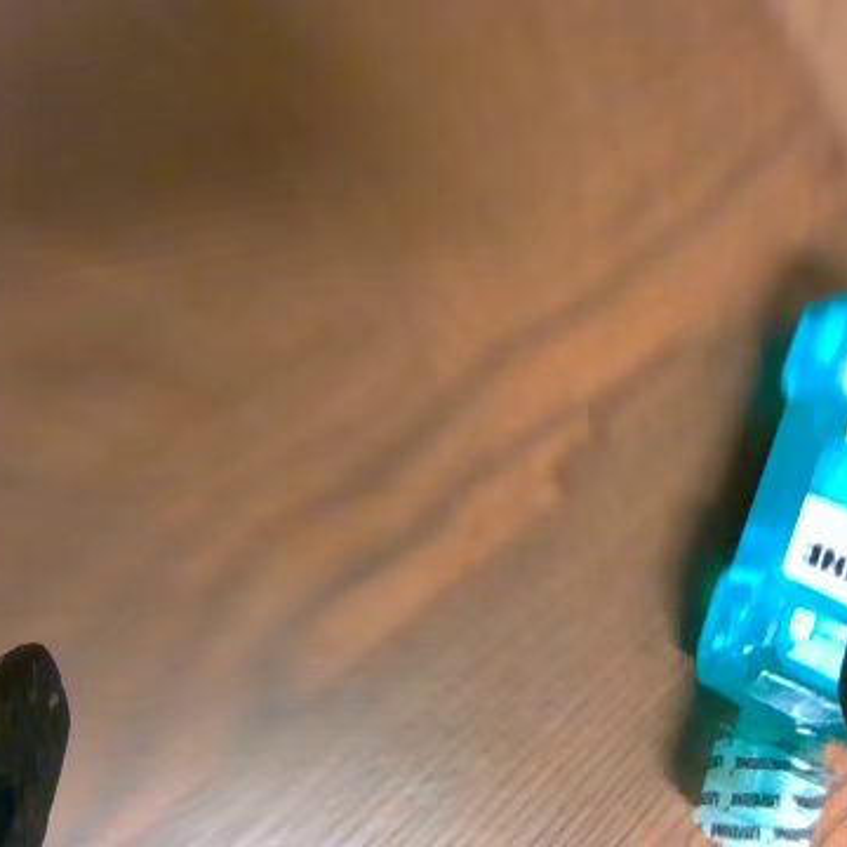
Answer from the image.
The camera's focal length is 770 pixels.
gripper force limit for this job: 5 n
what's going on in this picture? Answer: a clear bottle of blue liquid with a printed seal around its cap lies on a brown wood-grain surface at the right, with dark gripper tips poking in at the edges.
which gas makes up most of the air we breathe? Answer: nitrogen
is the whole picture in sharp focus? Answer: no, much of it is blurry
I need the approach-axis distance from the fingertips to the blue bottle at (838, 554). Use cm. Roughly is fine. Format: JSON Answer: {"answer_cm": 12}
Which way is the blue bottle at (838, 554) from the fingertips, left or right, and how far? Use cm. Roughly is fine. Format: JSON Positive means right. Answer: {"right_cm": 12}
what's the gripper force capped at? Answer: 5 n
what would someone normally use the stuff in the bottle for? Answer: rinsing their mouth
